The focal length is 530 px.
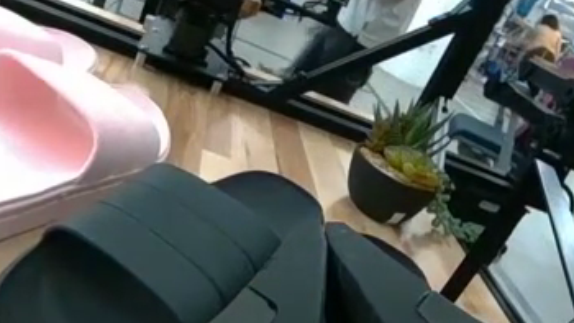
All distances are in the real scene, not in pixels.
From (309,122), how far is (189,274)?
1.908ft

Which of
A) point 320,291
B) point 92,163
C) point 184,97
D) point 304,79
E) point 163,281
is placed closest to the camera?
point 320,291

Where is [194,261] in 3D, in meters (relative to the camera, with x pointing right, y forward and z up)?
(-0.041, 0.233, -0.044)

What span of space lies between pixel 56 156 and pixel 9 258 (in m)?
0.07

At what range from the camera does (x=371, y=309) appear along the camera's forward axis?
0.230ft

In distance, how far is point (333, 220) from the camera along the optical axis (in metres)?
0.54

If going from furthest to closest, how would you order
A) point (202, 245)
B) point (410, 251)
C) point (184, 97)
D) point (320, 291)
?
point (184, 97) > point (410, 251) > point (202, 245) > point (320, 291)

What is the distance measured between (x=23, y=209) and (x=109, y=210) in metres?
0.05

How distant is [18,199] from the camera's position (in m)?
0.25

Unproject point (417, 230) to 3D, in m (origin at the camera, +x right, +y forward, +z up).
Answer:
(0.146, 0.600, -0.077)

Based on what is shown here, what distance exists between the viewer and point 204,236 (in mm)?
245

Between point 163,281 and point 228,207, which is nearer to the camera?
point 163,281

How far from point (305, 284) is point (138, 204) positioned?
179mm

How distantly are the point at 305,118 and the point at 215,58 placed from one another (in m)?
0.16

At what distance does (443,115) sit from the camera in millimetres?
772

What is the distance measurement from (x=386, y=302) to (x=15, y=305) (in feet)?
0.58

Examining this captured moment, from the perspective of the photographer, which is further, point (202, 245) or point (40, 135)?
point (40, 135)

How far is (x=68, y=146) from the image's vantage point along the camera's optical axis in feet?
0.97

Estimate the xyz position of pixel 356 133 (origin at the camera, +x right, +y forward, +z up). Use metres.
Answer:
(0.106, 0.809, 0.042)

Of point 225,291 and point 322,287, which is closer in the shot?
point 322,287

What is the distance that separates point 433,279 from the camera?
52.0 centimetres

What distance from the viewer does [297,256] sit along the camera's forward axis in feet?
0.28

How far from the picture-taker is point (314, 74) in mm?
762
